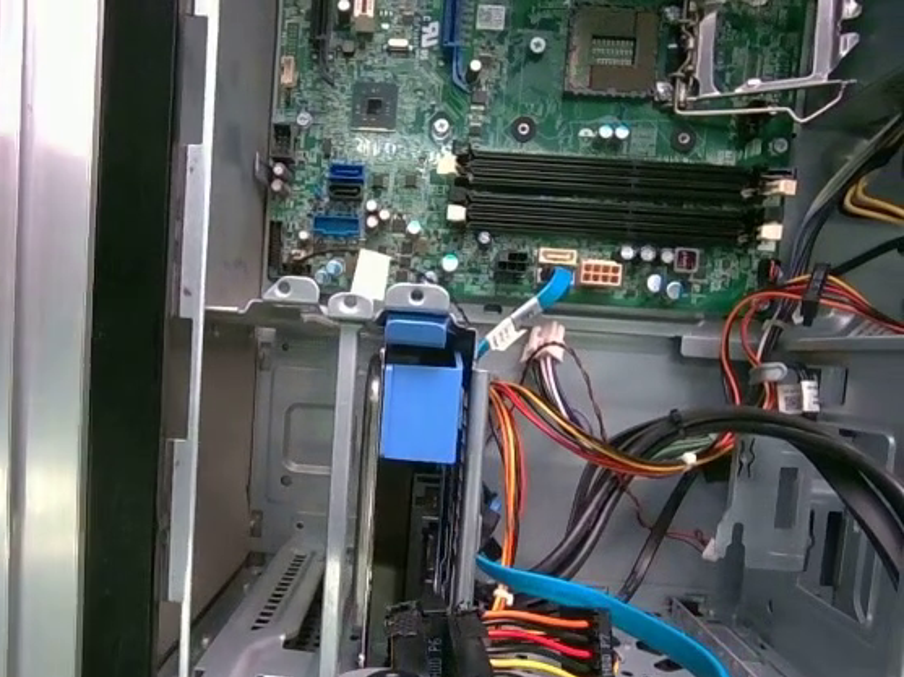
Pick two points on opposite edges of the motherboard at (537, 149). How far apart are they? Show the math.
True span ≈ 24.5 cm
Edges: (272, 135), (787, 163)
Span in pixels = sqrt((787 - 272)^2 + (163 - 135)^2) = 516 px
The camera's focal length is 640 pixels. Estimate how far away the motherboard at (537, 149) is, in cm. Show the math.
Distance = focal length * true span / span in pixels = 640 * 24.5 / 516 = 30.4 cm
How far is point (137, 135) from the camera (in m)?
0.160
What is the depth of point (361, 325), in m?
0.180
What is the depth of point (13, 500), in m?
0.352
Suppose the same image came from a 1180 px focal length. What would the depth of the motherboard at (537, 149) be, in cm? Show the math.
Distance = focal length * true span / span in pixels = 1180 * 24.5 / 516 = 56.0 cm
